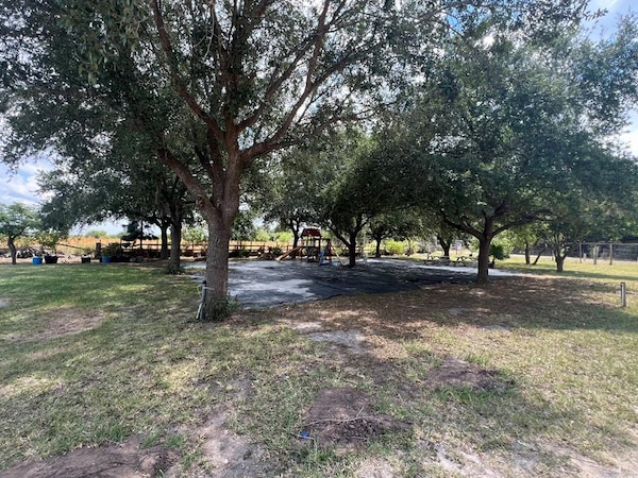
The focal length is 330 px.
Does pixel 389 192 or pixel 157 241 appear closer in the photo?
pixel 389 192

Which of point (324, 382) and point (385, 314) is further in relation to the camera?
point (385, 314)

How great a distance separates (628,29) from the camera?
8.00 metres

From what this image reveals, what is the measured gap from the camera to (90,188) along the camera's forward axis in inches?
508

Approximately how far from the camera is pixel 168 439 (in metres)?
2.42

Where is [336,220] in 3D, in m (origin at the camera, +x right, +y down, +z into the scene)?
(0.87, -0.94, 16.70)

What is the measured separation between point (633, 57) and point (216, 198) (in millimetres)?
9985

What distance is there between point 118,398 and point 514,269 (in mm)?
20308

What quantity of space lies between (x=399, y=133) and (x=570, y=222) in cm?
922

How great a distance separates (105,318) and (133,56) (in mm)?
4467

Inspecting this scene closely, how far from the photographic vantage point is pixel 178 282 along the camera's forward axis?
10.9 metres

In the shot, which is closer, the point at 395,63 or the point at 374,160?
the point at 395,63

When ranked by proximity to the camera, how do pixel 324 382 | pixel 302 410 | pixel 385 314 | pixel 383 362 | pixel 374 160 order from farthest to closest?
pixel 374 160 > pixel 385 314 > pixel 383 362 > pixel 324 382 > pixel 302 410

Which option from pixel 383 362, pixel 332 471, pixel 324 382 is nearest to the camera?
pixel 332 471

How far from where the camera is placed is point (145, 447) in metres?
2.32

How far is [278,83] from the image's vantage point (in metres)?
5.62

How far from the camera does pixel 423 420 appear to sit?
2.73 meters

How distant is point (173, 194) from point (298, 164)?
696 cm

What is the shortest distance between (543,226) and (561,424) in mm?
16573

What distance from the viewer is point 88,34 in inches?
103

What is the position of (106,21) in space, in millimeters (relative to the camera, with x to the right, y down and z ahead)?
(-1703, -1744, 2622)

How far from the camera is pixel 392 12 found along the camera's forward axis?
4915mm

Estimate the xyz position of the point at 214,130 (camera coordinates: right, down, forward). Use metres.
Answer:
(-1.85, -1.93, 5.81)
